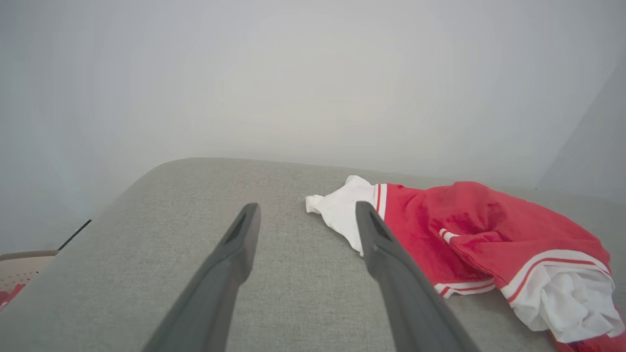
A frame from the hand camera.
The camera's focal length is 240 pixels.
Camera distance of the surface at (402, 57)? Approximately 515 mm.
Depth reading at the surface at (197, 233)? The surface at (197, 233) sits about 293 mm away.
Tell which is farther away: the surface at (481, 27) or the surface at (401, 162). I think the surface at (401, 162).
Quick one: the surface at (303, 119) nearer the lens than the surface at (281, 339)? no
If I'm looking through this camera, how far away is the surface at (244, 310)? Looks like 219 mm.
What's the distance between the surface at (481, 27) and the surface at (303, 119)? 426 mm
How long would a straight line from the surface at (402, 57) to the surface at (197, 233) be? It's about 512 mm.
